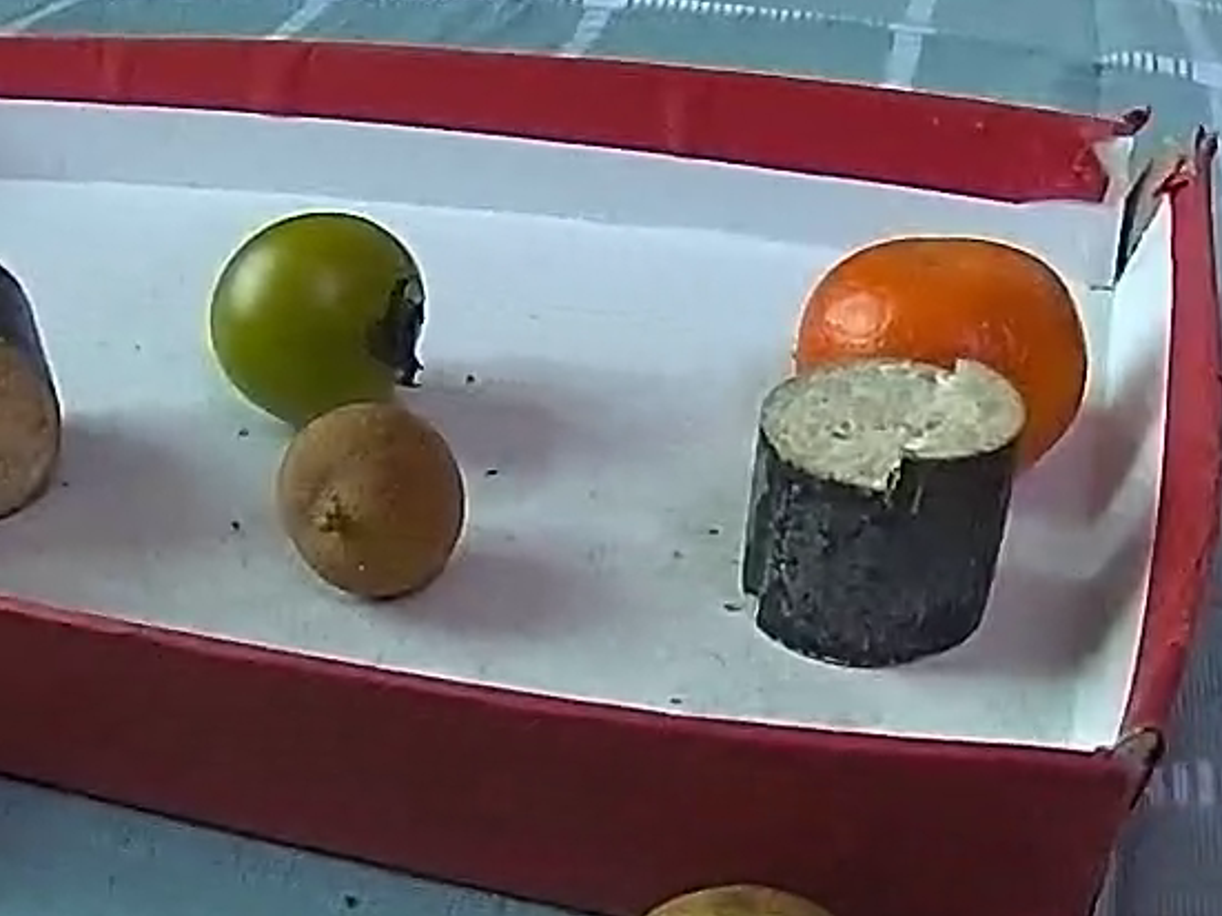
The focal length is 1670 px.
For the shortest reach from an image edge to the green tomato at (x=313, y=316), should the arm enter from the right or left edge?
left

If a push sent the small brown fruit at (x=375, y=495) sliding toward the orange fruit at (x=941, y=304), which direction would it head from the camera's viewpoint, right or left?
right

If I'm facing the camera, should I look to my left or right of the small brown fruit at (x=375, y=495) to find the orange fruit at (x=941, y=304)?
left

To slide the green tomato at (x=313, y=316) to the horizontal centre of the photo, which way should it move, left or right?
right

